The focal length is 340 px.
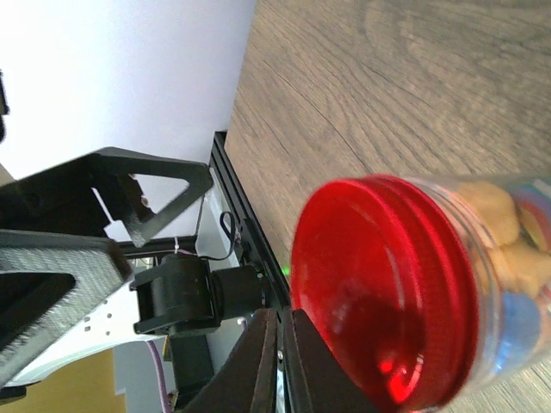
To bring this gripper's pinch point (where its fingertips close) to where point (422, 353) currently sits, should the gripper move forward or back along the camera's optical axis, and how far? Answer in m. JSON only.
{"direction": "back", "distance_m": 0.028}

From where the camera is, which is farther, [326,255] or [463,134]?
[463,134]

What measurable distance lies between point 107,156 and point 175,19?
14.02 inches

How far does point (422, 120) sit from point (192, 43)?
1.320 ft

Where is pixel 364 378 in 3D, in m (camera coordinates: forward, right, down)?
(0.084, 0.023, 0.043)

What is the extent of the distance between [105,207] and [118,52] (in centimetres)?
34.1

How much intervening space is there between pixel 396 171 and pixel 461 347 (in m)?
0.183

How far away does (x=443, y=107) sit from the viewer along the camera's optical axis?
0.655ft

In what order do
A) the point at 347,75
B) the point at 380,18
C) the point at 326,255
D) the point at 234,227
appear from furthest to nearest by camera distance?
the point at 234,227, the point at 347,75, the point at 380,18, the point at 326,255

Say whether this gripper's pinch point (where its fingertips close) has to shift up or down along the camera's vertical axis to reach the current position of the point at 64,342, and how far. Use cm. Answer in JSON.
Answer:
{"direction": "down", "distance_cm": 11.6}

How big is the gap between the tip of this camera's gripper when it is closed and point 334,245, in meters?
0.028

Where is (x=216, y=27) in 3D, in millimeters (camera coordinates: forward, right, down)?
(495, -85, -265)

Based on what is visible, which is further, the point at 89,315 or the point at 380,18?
the point at 89,315

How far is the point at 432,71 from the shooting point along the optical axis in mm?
205

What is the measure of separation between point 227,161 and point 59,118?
259mm

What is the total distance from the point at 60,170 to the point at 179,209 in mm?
68

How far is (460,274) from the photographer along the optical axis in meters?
0.068

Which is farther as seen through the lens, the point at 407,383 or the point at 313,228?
the point at 313,228

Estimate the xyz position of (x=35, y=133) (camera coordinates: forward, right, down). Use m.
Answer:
(0.502, -0.360, -0.110)

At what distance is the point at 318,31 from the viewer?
1.018 feet

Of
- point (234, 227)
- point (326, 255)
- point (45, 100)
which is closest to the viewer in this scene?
point (326, 255)

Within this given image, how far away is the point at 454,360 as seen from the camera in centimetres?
6.8

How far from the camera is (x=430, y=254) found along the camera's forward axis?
0.070 m

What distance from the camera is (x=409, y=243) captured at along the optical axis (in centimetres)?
7.1

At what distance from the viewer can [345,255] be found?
0.300ft

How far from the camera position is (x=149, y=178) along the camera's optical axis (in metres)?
0.638

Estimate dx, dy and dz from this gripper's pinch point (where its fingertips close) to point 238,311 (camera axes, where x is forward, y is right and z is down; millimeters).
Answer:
(306, -43, 92)
